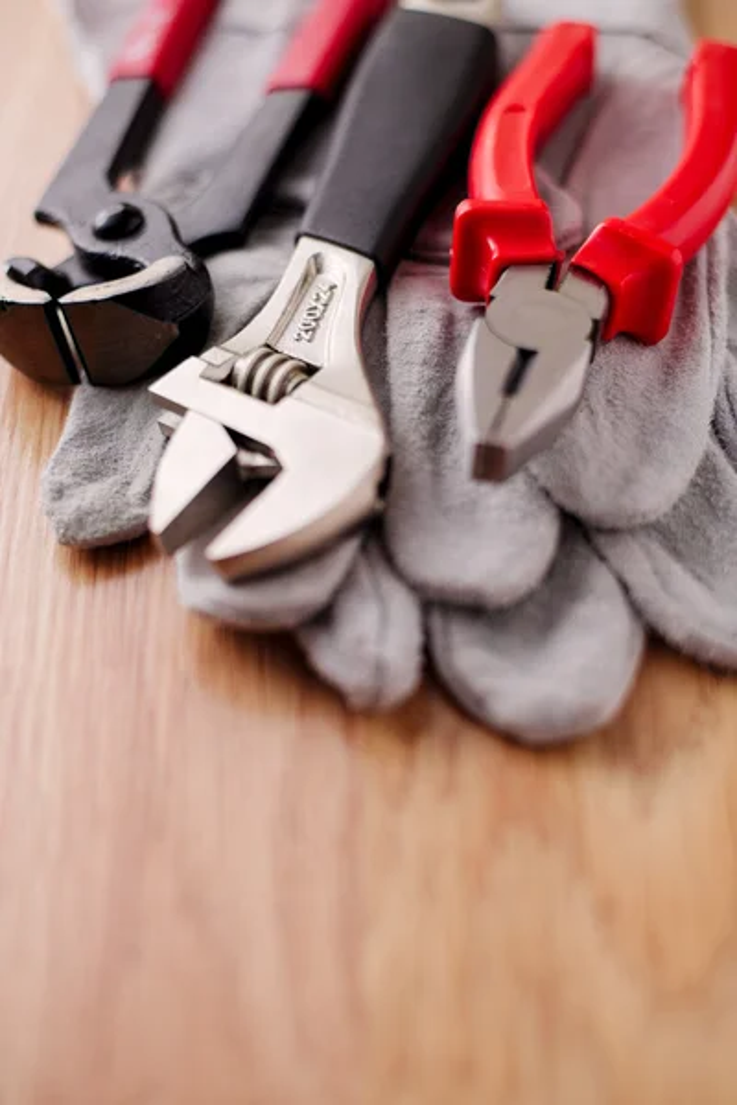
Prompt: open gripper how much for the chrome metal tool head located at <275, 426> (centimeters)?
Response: About 5 cm, judging by the image.

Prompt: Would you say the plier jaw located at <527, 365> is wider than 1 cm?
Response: Yes

